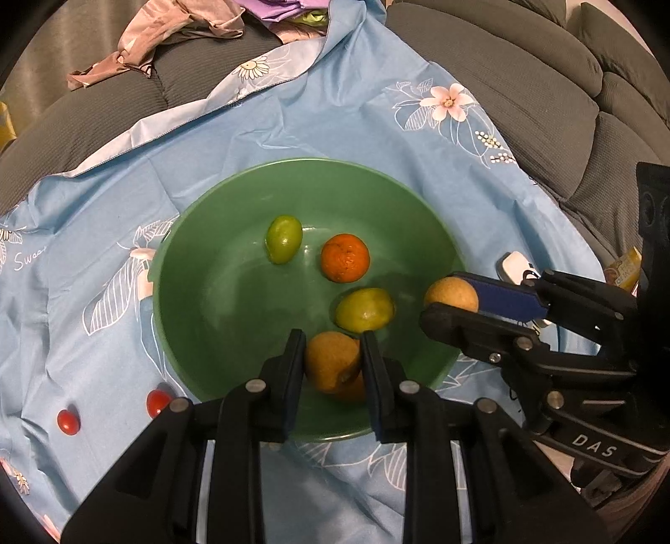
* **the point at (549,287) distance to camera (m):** 0.102
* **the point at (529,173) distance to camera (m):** 0.446
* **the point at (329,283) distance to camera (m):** 0.227
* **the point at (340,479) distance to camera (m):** 0.141
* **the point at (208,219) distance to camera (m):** 0.180
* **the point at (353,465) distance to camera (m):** 0.148
